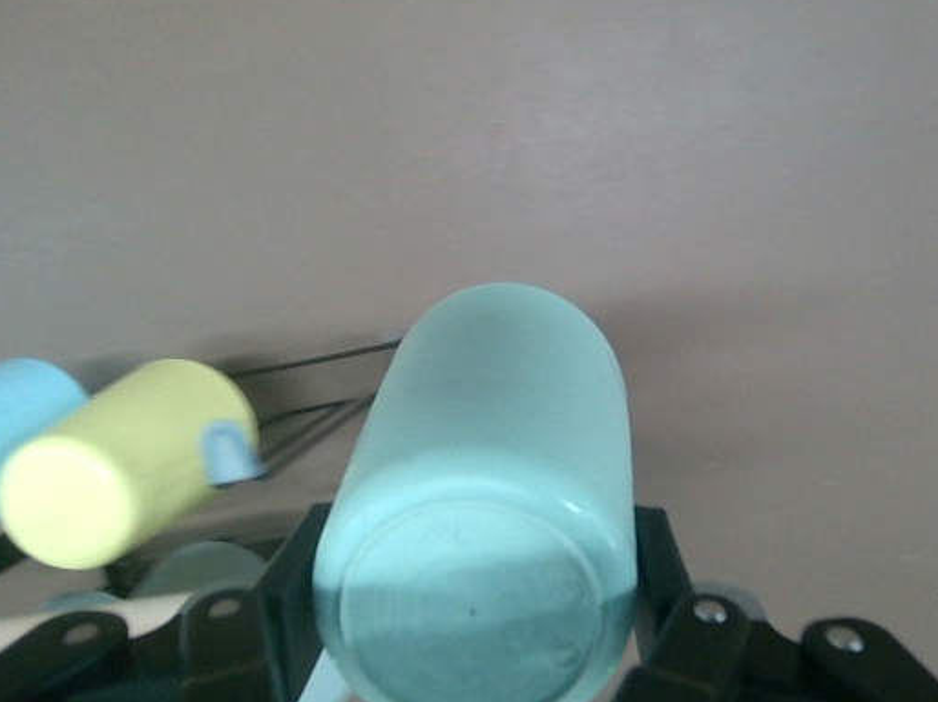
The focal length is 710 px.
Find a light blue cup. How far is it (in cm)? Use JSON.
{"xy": [475, 555], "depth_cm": 11.6}
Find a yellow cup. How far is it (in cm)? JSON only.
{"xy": [99, 485], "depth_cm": 28.0}
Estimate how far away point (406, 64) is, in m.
0.406
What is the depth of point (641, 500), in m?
0.423
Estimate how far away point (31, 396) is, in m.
0.336
